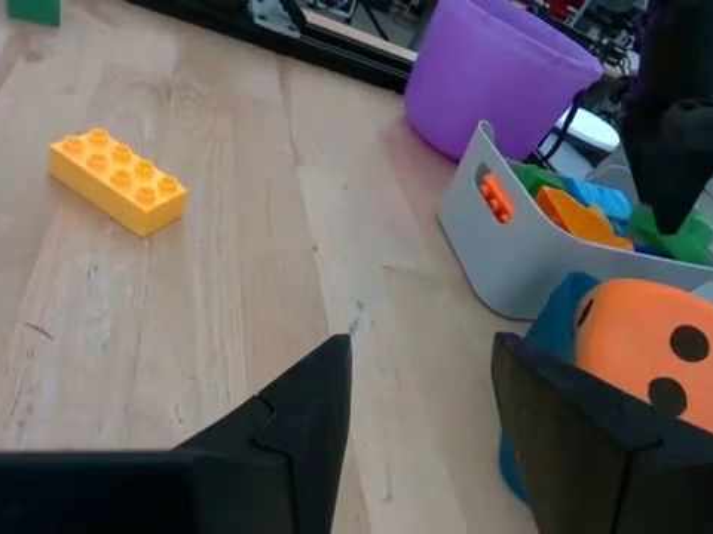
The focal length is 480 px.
1. Looking at this photo, what's the depth of pixel (46, 233)?
[A] 0.14 m [B] 0.24 m
B
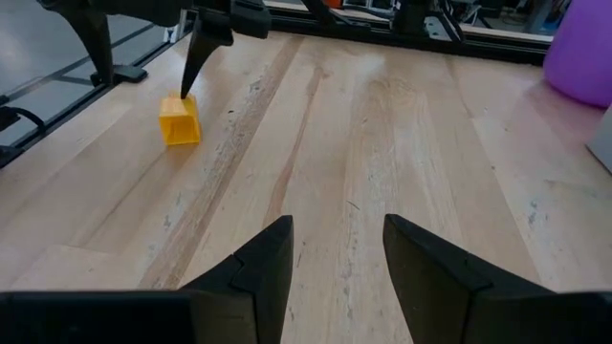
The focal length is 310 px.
2. Looking at this photo, what's the depth of pixel (18, 180)?
[A] 0.37 m [B] 0.24 m
B
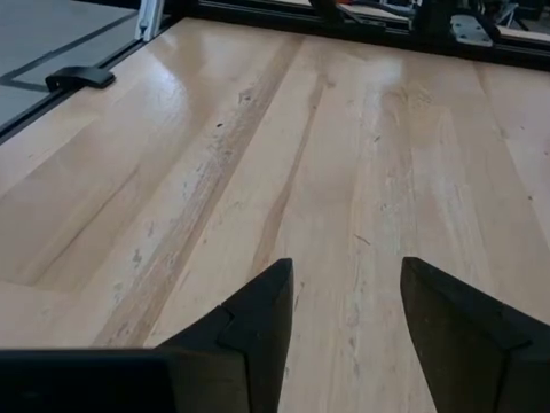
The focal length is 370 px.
3. Looking at this photo, what's the depth of pixel (283, 343)?
[A] 0.09 m [B] 0.13 m
A
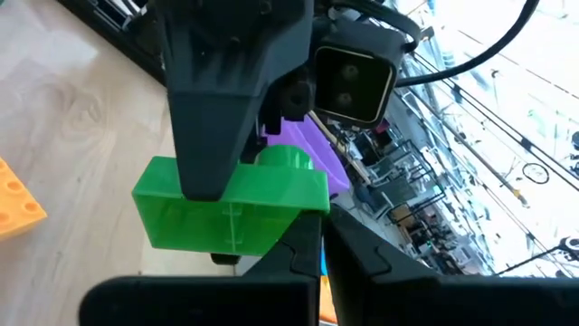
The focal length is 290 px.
4. Looking at this photo, what's the depth of pixel (540, 73)?
[A] 3.29 m [B] 1.86 m
A
